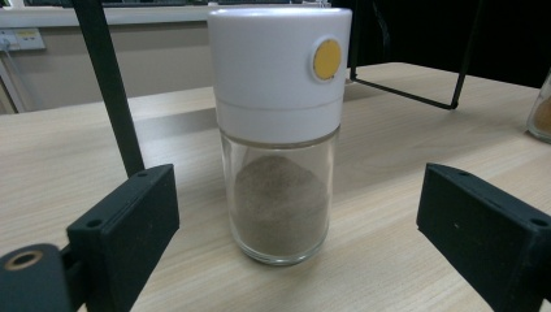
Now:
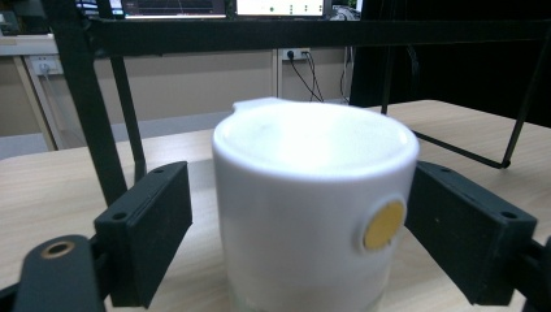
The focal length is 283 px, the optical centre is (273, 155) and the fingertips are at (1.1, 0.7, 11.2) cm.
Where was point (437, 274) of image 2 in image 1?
[390, 177]
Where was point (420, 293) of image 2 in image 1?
[376, 189]
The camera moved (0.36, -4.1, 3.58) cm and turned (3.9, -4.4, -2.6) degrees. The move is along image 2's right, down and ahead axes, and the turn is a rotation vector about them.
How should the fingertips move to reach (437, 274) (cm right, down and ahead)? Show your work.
In image 1: (390, 177)
Lens distortion: small
With the camera's turn undone = (390, 177) rotated by (-3.9, 4.4, 2.6) degrees = (416, 204)
Shift in y = 204 - 274 = -70 px
Pixels from centre = 204 - 155 = 49 px
Depth = (focal length * move down - pixels from centre * move ahead) / shift = (283 * (-4.1) - 49 * 3.58) / (-70) = (-1160.3 - 175.42) / (-70) = -1335.72 / (-70) = 19.1 cm
Right of the camera ~ 11.2 cm
Down from the camera ~ 8.2 cm
Offset = (right, down, depth) - fingertips = (11.2, 8.2, 19.1) - (1.1, 0.7, 11.2) = (10.1, 7.5, 7.9) cm
If I closed now, would that point be between the fingertips? no
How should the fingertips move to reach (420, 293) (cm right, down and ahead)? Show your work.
In image 1: (376, 189)
Lens distortion: small
With the camera's turn undone = (376, 189) rotated by (-3.9, 4.4, 2.6) degrees = (401, 216)
Shift in y = 216 - 293 = -77 px
Pixels from centre = 216 - 155 = 61 px
Depth = (focal length * move down - pixels from centre * move ahead) / shift = (283 * (-4.1) - 61 * 3.58) / (-77) = (-1160.3 - 218.38) / (-77) = -1378.68 / (-77) = 17.9 cm
Right of the camera = (x - centre x) * depth / focal length = (420 - 273) * 17.9 / 283 = 9.3 cm
Down from the camera = (y - centre y) * depth / focal length = (293 - 155) * 17.9 / 283 = 8.7 cm
Offset = (right, down, depth) - fingertips = (9.3, 8.7, 17.9) - (1.1, 0.7, 11.2) = (8.2, 8.0, 6.7) cm
If I closed now, would that point be between the fingertips? no
